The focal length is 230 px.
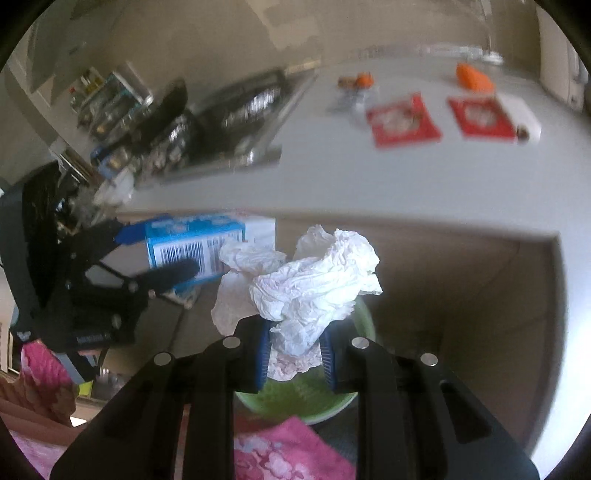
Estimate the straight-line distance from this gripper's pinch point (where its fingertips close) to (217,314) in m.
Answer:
0.054

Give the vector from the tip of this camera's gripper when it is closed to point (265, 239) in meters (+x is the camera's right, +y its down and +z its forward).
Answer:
(-0.026, -0.041, 0.062)

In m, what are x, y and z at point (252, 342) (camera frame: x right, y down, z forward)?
(-0.017, 0.038, 0.082)

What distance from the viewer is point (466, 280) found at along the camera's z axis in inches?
10.41

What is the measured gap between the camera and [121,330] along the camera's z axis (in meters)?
0.095

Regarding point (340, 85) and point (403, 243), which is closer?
point (403, 243)

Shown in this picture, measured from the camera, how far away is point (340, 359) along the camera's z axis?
7.3 cm

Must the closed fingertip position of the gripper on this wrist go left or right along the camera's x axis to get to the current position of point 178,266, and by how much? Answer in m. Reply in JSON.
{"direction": "left", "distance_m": 0.080}

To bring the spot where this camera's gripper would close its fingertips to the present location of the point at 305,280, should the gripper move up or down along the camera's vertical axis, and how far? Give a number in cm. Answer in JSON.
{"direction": "up", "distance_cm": 2.0}

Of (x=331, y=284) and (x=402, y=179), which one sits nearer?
(x=331, y=284)

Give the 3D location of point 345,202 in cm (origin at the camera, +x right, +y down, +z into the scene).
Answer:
(5.4, -4.5, 24.1)

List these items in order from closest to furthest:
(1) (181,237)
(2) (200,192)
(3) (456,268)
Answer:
1. (1) (181,237)
2. (3) (456,268)
3. (2) (200,192)

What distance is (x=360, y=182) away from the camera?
24.6 cm

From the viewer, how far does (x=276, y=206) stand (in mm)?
281

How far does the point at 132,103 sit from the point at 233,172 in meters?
1.027

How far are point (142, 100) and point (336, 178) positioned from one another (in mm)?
1224

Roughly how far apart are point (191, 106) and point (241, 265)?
1.088m

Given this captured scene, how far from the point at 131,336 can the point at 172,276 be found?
0.165ft

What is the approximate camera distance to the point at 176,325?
53.32 inches

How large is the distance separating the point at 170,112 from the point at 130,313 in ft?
2.563

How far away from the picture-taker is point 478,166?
0.189m

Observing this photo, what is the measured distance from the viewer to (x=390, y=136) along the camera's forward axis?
26.6 cm

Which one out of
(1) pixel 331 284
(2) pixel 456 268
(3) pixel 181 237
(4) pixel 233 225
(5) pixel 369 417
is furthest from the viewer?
(2) pixel 456 268

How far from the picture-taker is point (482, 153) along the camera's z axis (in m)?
0.194

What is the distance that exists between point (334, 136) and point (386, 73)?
279 millimetres

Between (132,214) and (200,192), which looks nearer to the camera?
(200,192)

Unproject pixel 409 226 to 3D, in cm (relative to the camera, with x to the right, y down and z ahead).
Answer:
(11.9, -1.8, 21.7)
